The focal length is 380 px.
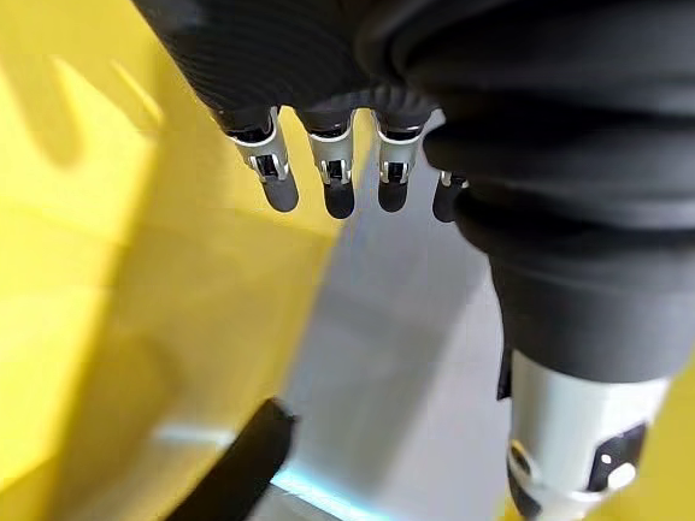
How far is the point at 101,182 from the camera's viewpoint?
0.209 meters

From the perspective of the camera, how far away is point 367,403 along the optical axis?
67.9 centimetres

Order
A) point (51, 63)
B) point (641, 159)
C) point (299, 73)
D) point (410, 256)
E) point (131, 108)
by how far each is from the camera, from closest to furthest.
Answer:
point (641, 159)
point (299, 73)
point (51, 63)
point (131, 108)
point (410, 256)

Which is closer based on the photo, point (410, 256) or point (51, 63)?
point (51, 63)

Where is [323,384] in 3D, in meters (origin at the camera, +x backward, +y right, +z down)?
(-0.682, -0.044, 0.230)

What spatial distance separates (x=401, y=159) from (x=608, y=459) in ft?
0.450

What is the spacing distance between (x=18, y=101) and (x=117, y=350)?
158mm

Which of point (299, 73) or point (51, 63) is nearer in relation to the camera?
point (299, 73)

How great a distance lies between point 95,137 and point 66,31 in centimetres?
4.6

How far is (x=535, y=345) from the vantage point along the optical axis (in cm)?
6.1

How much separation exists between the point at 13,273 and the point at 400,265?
1.636 feet

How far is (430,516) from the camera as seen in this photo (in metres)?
0.716

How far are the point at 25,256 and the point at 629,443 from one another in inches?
9.40

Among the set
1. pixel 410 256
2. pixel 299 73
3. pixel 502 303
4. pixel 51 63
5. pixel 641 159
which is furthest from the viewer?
pixel 410 256

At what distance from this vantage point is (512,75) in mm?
48

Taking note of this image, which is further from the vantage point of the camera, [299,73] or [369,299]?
[369,299]

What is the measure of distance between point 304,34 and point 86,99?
0.165 m

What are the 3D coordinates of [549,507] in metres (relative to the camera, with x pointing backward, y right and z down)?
(-0.068, 0.039, 0.047)

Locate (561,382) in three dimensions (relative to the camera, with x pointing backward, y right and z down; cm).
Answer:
(-5.9, 3.5, 2.0)

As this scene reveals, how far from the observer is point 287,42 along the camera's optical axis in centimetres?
7.9

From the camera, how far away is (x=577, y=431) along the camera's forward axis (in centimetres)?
6.0

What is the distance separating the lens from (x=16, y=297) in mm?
187

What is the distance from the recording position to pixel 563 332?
0.056 meters
